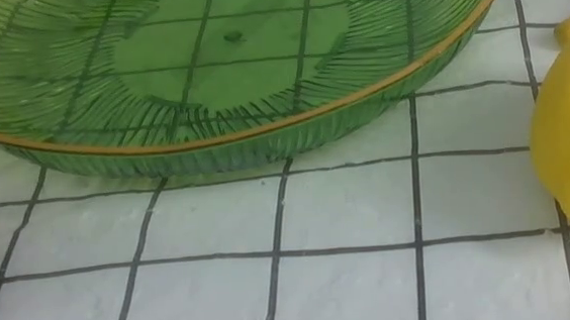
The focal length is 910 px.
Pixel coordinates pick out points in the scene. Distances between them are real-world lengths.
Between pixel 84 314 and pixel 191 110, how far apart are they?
0.109 metres

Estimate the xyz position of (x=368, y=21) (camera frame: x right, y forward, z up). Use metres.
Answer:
(0.037, 0.411, 0.062)

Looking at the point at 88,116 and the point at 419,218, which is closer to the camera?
the point at 419,218

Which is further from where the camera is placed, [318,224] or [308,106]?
[308,106]

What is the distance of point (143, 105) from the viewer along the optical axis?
39.3 cm

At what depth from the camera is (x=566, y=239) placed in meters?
0.288

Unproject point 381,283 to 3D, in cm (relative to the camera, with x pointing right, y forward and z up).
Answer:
(3.1, 29.1, -4.0)

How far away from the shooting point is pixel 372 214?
0.315 m

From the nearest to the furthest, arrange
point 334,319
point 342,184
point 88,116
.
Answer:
1. point 334,319
2. point 342,184
3. point 88,116

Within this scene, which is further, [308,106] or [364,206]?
[308,106]

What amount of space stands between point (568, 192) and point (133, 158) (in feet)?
0.471

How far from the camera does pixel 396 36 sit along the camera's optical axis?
15.65 inches

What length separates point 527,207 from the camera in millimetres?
302

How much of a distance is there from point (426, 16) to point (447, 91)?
0.057 meters

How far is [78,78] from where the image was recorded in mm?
416

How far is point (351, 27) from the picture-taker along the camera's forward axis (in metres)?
0.411

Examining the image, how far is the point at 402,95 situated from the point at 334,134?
31 millimetres

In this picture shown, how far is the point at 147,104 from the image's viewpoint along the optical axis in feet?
1.290

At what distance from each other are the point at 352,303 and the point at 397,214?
0.041m

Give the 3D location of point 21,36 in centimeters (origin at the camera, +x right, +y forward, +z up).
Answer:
(-12.0, 44.0, 5.6)

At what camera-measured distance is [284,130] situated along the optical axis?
0.304 meters

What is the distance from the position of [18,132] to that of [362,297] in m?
0.169

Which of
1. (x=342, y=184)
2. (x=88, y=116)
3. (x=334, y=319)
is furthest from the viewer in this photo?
(x=88, y=116)
